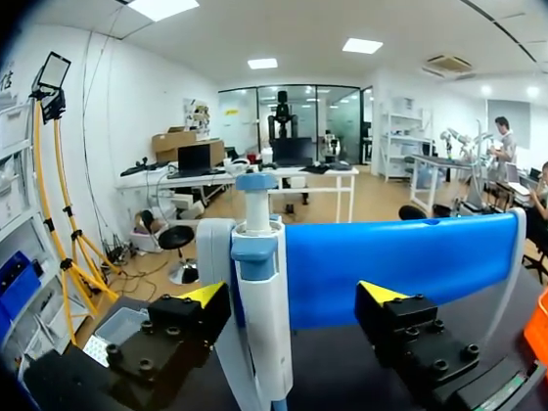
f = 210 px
(1) Give the depth of point (422, 274) relative to the camera. I need it in metres. Tell me briefly.
Solution: Depth: 0.11 meters.
(2) Report the point-to-point distance between the blue stand near (408, 267) and point (396, 133). I need it in metres. Answer in a sentence.
Solution: They're about 4.60 meters apart.
(3) Estimate depth: the pipette near (262, 326). I need it in metres. Answer in a sentence.
Solution: It's roughly 0.09 meters from the lens.
(4) The blue stand near (408, 267): less than 0.25 meters from camera?
Solution: Yes.
(5) Estimate how far from the lens point (373, 271) is. I need it in metres. Answer in a sentence.
Solution: That's 0.11 meters.
(6) How far is point (346, 150) away from the pipette near (262, 326) (metres)? Tell me briefly.
Solution: Best guess: 5.89 meters.
